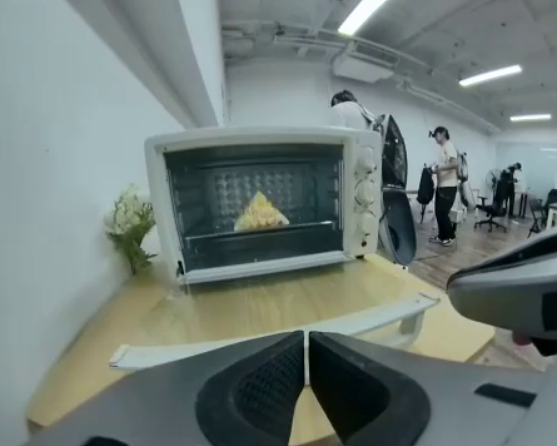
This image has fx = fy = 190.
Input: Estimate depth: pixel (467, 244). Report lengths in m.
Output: about 2.014 m
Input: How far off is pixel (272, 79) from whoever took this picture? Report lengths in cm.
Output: about 288.5 cm
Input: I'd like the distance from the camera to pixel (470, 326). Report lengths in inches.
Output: about 6.1 in
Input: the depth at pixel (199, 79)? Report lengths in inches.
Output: about 31.4 in
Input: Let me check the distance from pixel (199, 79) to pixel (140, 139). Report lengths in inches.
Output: about 19.5 in
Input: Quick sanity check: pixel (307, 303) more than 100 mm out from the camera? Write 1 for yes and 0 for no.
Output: 1
